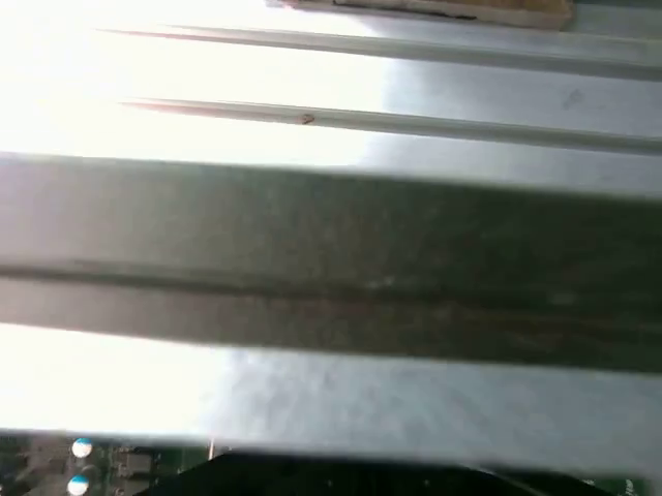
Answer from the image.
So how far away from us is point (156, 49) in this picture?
8.2 in.
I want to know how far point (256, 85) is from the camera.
8.1 in.
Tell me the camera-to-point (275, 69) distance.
8.2 in.
